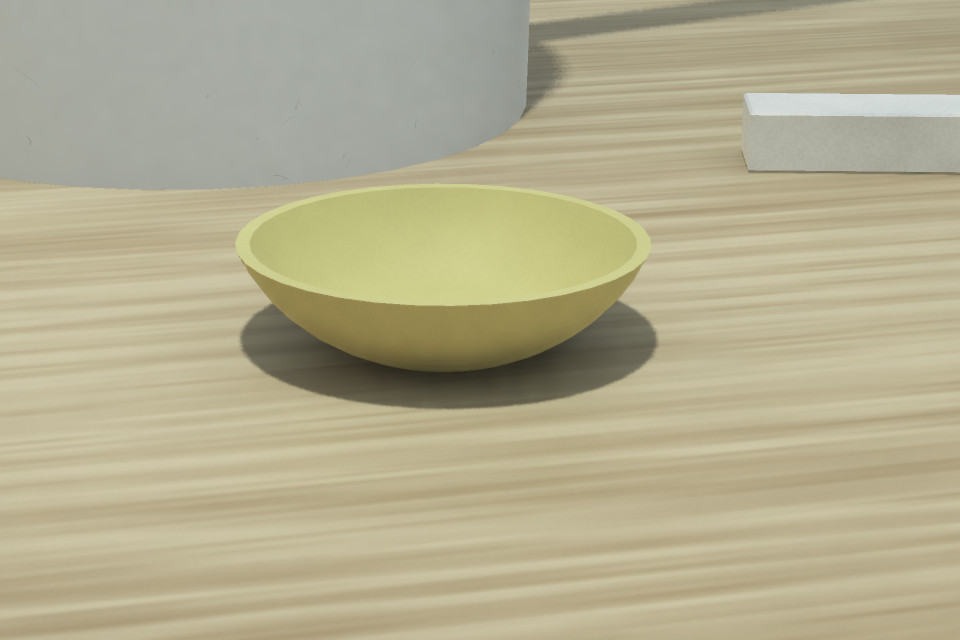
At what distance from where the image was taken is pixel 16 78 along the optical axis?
0.65 m

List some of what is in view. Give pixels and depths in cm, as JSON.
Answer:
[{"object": "bowl", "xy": [443, 265], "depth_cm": 56.3}]

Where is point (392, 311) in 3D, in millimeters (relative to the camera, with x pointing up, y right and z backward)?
(2, -17, -491)

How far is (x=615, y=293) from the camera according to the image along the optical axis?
0.51 meters

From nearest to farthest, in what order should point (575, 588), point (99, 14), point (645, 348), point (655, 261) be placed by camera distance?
point (575, 588) < point (645, 348) < point (655, 261) < point (99, 14)

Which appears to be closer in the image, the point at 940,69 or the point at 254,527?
the point at 254,527

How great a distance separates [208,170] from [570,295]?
17.7 cm

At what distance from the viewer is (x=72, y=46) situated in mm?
637

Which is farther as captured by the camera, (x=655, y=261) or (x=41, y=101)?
(x=41, y=101)

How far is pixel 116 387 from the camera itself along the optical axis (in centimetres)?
50.8

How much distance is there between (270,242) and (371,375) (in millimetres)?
44

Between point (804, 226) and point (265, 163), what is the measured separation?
14.1 centimetres

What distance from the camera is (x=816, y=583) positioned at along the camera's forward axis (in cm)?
42.1

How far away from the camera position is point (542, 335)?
0.50m

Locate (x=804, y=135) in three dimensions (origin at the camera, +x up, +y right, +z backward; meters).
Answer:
(0.049, 0.086, -0.663)

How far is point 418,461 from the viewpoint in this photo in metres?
0.47

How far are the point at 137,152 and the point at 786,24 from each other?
11.22 inches

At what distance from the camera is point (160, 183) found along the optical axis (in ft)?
2.12
